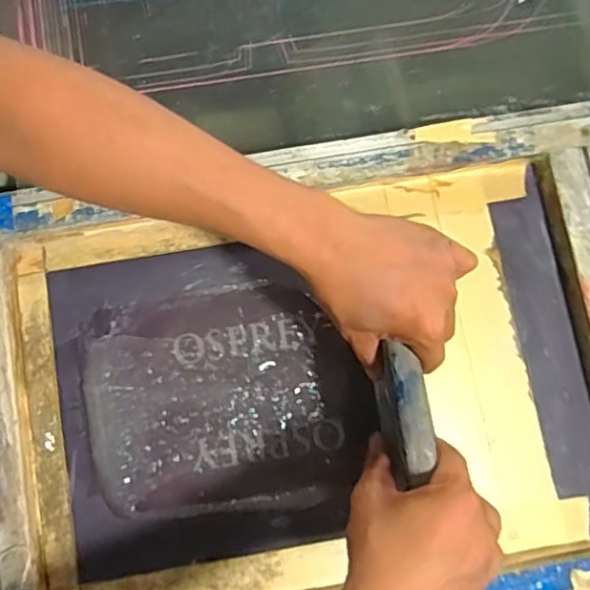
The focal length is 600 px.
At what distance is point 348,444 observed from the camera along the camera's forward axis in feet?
1.658

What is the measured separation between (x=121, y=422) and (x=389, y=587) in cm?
24.5

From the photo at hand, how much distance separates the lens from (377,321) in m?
0.378

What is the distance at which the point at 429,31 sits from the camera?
1.856 feet

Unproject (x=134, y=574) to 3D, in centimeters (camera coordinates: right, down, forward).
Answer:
(-13.3, 22.1, 47.7)

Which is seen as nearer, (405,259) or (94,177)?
(94,177)

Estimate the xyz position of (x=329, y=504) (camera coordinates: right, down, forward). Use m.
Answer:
(0.022, 0.165, 0.494)

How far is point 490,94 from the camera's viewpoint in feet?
1.846

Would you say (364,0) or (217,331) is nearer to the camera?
(217,331)

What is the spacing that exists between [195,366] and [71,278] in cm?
13.0

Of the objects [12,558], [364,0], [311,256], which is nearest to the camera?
[311,256]

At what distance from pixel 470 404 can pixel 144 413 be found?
26.6cm

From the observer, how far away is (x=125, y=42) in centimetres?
51.4

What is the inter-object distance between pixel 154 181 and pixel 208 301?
7.66 inches

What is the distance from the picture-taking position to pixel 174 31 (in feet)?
1.722

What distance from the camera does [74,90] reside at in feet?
0.958

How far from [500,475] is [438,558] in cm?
18.5

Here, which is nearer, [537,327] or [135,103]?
[135,103]

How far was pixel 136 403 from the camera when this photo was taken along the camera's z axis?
487 millimetres

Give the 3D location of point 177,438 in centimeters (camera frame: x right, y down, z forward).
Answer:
(-10.1, 11.7, 48.9)

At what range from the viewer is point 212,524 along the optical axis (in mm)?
485

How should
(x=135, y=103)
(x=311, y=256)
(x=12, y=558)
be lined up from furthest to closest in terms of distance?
(x=12, y=558)
(x=311, y=256)
(x=135, y=103)

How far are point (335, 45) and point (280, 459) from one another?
14.63 inches
